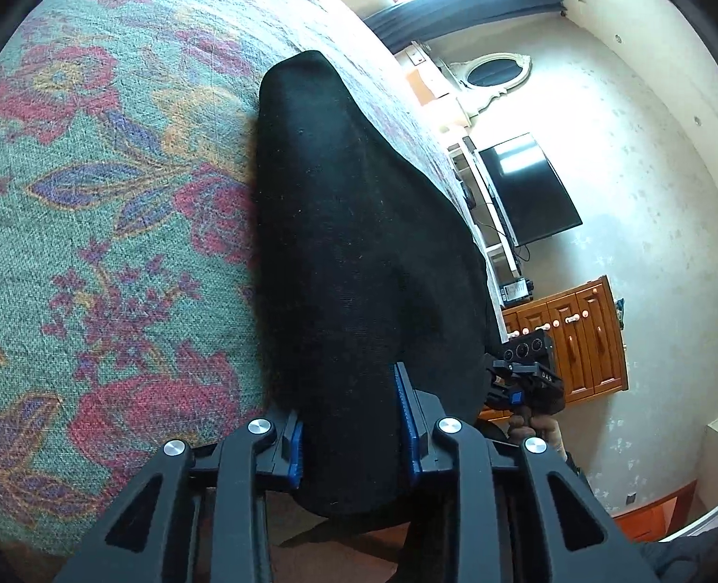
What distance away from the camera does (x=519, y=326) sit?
1295 mm

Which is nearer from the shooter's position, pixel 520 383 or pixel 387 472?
pixel 387 472

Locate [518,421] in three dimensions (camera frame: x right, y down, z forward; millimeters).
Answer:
(249, 199, 367)

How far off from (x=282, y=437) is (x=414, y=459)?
4.0 centimetres

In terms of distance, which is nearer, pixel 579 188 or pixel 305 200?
pixel 305 200

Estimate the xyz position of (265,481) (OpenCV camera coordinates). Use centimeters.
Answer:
(-2.5, 5.2, 6.5)

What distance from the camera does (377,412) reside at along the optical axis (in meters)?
0.096

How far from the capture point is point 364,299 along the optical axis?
0.113m

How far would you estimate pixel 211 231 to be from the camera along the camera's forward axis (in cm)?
10.1

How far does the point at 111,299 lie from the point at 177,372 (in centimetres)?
3.1

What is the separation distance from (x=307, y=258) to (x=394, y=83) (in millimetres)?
833

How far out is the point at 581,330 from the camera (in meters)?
1.085

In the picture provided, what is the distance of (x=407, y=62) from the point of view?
2068mm

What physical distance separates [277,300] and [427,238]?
133mm

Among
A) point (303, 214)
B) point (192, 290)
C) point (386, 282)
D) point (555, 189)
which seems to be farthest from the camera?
point (555, 189)

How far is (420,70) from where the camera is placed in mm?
1966

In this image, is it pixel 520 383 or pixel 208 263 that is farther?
pixel 520 383

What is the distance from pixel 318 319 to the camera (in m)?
0.100

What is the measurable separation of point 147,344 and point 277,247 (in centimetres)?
6.1

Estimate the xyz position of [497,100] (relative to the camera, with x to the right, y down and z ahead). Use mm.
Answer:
(1220, -1691, 1931)

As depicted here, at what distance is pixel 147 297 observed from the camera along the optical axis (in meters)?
0.073

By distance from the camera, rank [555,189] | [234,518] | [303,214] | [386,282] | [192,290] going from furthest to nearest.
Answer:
[555,189] > [386,282] > [303,214] > [192,290] > [234,518]

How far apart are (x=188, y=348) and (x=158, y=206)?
2.04 inches
